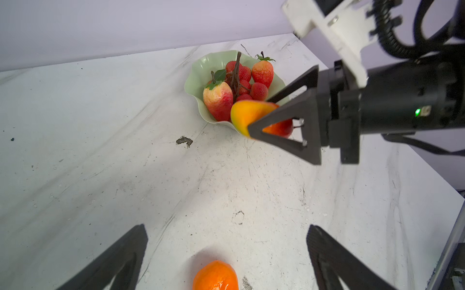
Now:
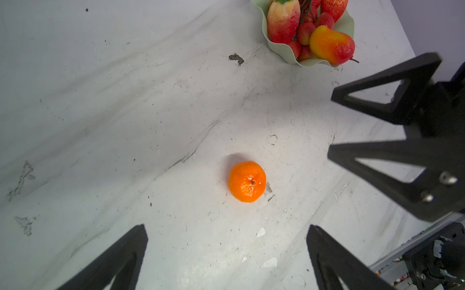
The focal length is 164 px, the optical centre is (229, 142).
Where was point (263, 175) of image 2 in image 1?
[233, 278]
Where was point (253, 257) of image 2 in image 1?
out of view
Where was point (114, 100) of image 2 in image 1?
[38, 236]
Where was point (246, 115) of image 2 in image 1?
[204, 198]
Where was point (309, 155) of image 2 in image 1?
[284, 221]
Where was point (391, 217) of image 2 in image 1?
[395, 265]
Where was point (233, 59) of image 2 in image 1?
[181, 142]
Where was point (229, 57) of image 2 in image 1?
[177, 142]
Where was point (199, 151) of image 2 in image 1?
[153, 266]
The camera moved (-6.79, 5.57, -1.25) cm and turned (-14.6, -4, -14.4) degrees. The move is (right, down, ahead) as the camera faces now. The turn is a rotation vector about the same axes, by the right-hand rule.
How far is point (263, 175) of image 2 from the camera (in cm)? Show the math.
Match in image 1: (233, 278)
Lens distortion: small, but non-square pixels can throw off triangulation
Estimated depth ~ 25.7 cm
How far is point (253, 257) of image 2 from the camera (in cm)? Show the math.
Match in image 1: out of view, so can't triangulate
Estimated depth ~ 26.2 cm
